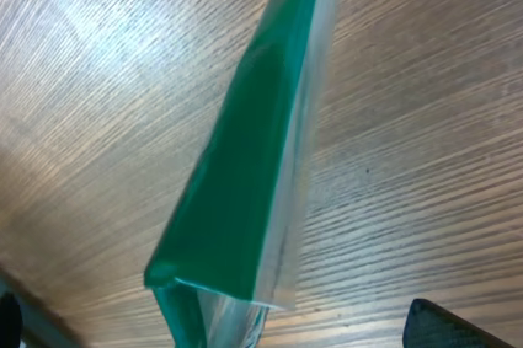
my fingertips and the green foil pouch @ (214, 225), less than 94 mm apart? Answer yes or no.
Yes
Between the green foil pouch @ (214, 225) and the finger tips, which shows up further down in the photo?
The finger tips
